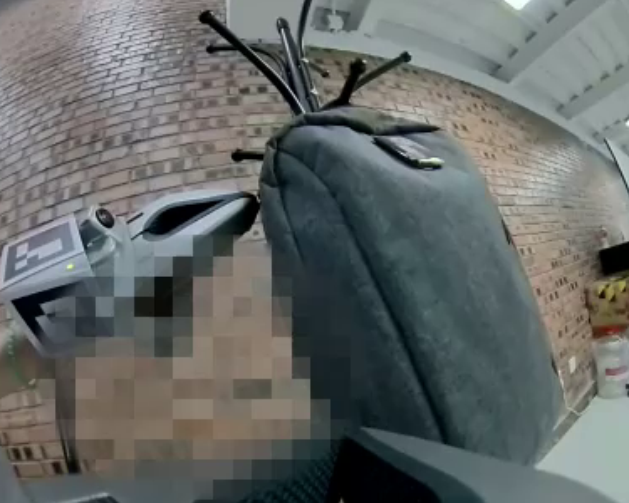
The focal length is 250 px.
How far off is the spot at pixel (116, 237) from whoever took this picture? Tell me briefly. The spot at pixel (116, 237) lies at roughly 17.4 cm from the camera.
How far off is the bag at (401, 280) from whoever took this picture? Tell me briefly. The bag at (401, 280) lies at roughly 14.0 cm from the camera.
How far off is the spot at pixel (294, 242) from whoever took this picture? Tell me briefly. The spot at pixel (294, 242) lies at roughly 17.2 cm from the camera.
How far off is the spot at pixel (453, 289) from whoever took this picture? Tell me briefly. The spot at pixel (453, 289) lies at roughly 14.0 cm from the camera.
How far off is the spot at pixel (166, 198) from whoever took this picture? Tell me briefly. The spot at pixel (166, 198) lies at roughly 21.8 cm from the camera.
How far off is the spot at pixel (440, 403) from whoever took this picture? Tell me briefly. The spot at pixel (440, 403) lies at roughly 11.3 cm from the camera.
